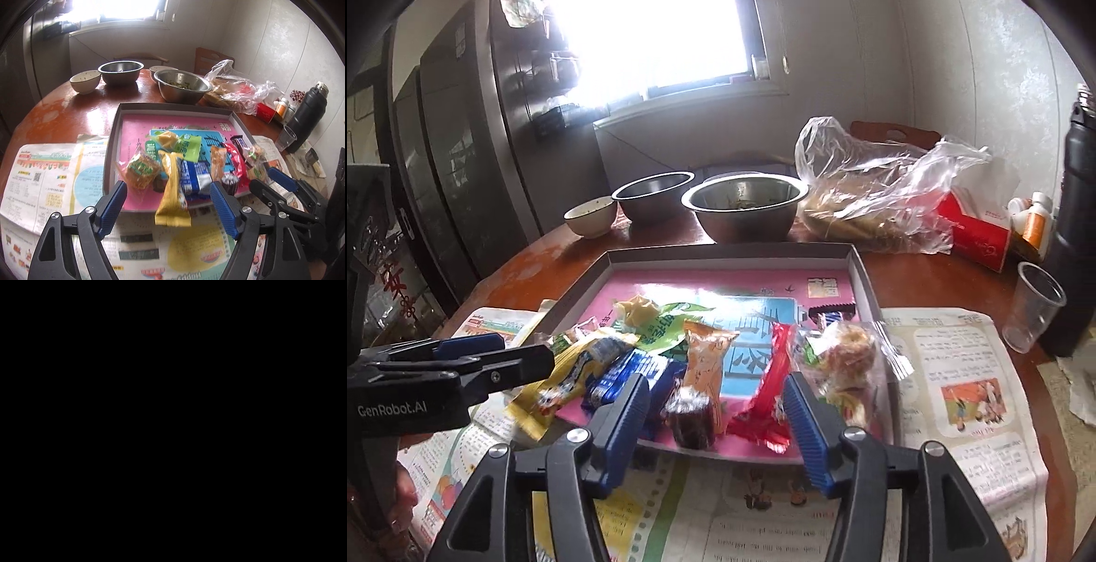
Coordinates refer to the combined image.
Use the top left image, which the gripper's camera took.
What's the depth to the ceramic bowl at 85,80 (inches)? 11.8 inches
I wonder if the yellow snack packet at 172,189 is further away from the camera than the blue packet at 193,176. nope
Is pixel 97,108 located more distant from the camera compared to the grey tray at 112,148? yep
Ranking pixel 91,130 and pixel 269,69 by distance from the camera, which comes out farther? pixel 269,69
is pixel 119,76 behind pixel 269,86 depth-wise yep
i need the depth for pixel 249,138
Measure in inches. 11.1 inches
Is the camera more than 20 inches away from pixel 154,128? nope
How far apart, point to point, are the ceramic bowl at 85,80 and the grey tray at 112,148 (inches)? 10.6 inches
